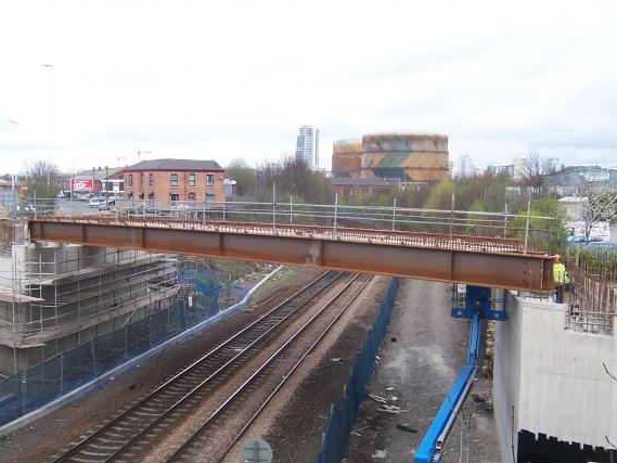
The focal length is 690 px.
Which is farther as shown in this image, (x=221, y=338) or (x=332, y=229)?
(x=221, y=338)

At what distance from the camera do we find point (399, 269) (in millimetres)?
18292

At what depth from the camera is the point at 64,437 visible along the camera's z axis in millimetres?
17788

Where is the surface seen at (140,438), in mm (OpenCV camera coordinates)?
(-4421, 5448, 17809)

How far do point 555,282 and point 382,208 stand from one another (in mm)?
6150

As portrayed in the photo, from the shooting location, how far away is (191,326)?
31.4 meters

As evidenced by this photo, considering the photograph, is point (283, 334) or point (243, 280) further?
point (243, 280)

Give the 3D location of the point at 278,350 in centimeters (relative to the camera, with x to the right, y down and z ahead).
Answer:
(-122, 479, 2748)

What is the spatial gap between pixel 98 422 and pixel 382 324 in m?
15.1

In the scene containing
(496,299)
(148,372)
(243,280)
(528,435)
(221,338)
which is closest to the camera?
(528,435)

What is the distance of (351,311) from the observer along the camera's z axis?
120 ft

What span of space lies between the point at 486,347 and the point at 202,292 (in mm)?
15572

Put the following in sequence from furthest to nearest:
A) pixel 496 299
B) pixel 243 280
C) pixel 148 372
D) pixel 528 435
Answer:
1. pixel 243 280
2. pixel 148 372
3. pixel 496 299
4. pixel 528 435

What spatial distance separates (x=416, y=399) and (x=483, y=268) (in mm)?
7313

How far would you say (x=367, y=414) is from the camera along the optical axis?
2106cm

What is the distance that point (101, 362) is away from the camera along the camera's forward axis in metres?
24.3

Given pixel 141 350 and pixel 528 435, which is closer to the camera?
pixel 528 435

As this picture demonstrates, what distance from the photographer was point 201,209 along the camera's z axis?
24613mm

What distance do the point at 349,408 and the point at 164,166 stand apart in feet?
199

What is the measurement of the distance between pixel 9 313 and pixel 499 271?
18651mm

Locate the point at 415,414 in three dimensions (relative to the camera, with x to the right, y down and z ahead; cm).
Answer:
(332, 568, 2121)

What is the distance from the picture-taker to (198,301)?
33.5 m

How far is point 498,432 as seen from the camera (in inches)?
763
